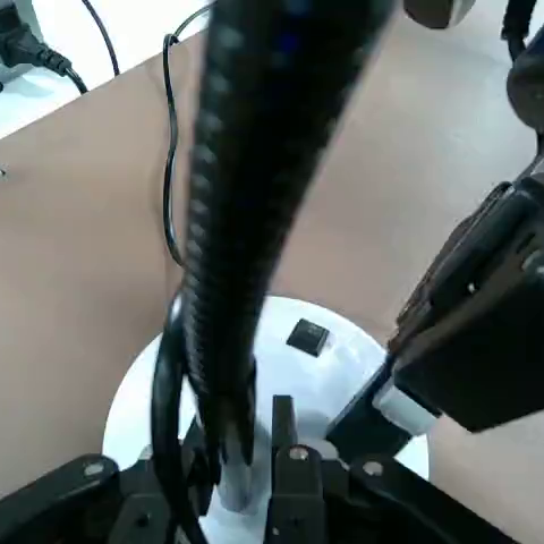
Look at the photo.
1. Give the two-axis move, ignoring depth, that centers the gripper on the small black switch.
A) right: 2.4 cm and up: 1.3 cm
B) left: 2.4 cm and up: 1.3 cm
A) right: 2.4 cm and up: 1.3 cm
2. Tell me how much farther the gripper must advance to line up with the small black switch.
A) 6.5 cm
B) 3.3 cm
A) 6.5 cm
